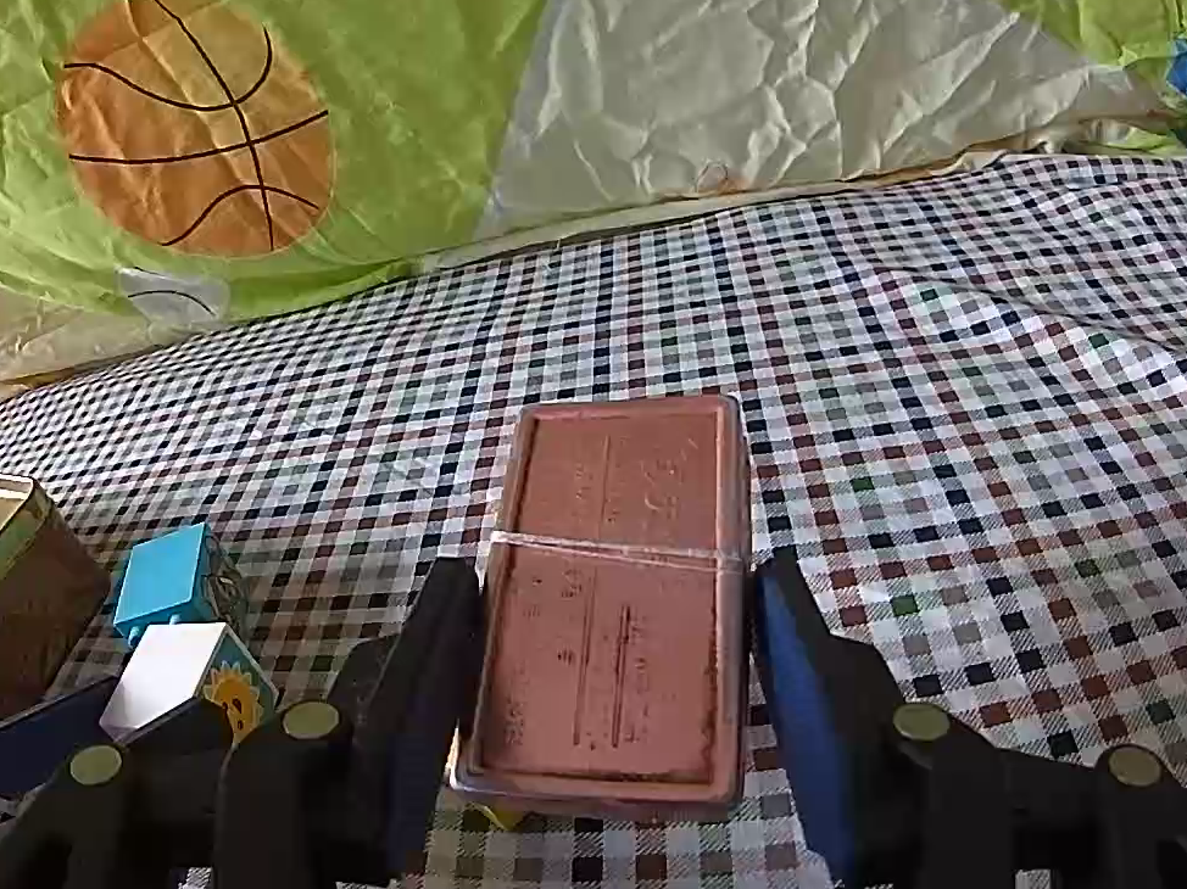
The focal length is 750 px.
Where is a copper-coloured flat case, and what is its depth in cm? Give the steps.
Pixel: (617, 605)
Endpoints: (485, 595), (744, 608)
Size in the image = √((744 − 485)² + (608 − 595)²) = 259 px
Physical size ≈ 4.1 cm
Distance = focal length × physical size ÷ size in the image = 750 × 4.1 ÷ 259 = 11.9 cm
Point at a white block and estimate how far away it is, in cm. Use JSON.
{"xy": [170, 672], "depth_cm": 16.3}
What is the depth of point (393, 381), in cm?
32.7
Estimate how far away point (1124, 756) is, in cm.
6.2
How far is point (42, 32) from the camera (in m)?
0.279
